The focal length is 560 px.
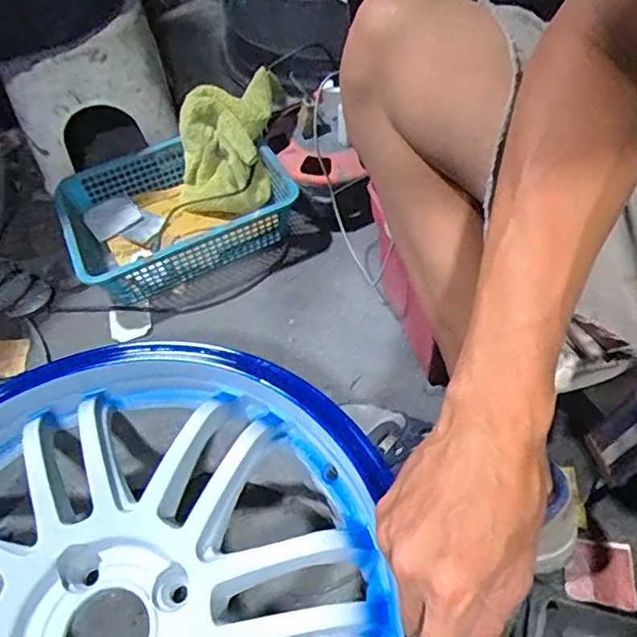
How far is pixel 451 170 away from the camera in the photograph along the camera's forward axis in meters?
0.419

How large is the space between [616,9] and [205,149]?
584 mm

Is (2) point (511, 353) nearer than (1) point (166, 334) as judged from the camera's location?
Yes

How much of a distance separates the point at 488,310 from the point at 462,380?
0.138ft

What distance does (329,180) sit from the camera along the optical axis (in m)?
0.745

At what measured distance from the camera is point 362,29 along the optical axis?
0.413 metres

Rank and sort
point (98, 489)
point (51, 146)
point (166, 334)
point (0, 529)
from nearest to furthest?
point (98, 489)
point (0, 529)
point (166, 334)
point (51, 146)

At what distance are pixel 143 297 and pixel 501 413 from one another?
0.566 m

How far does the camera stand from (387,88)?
405mm

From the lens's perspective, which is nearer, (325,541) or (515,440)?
(515,440)

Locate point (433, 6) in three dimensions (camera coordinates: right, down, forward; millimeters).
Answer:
(82, -221, 396)

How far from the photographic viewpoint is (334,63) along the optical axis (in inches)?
34.12

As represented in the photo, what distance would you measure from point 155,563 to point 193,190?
1.828ft

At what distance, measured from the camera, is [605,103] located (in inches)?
11.98

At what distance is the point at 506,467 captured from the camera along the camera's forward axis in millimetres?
283

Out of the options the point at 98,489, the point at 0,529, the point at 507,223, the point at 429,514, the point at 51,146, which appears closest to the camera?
the point at 429,514

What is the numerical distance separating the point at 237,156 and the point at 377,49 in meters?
0.393

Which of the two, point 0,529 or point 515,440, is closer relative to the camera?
point 515,440

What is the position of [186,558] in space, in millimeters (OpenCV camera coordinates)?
(-93, 170, 394)

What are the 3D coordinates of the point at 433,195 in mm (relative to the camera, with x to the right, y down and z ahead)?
(88, -94, 427)

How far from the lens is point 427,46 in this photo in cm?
39.6

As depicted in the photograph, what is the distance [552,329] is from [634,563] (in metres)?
0.352

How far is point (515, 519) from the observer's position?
0.276 meters
